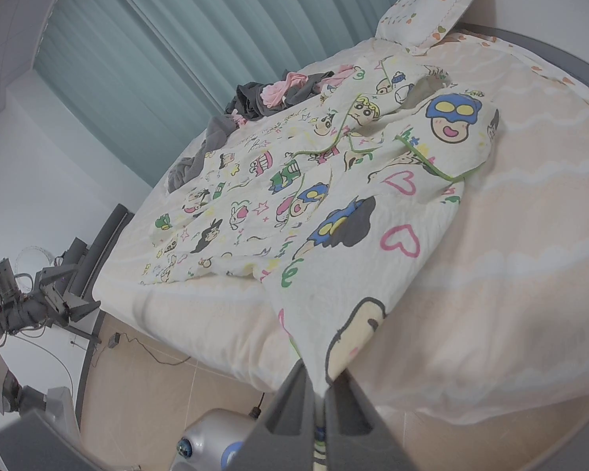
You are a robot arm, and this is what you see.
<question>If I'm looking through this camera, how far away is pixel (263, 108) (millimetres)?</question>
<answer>I'd estimate 565 millimetres.</answer>
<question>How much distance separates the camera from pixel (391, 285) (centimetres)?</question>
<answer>Roughly 7.7 centimetres from the viewpoint.</answer>
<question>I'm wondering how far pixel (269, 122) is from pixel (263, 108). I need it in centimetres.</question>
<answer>Looks like 10.2 centimetres.</answer>
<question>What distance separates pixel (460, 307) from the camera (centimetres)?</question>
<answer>That's 9.3 centimetres.</answer>
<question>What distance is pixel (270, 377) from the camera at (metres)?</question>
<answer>0.149 metres.</answer>
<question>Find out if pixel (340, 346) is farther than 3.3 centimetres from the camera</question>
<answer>yes</answer>
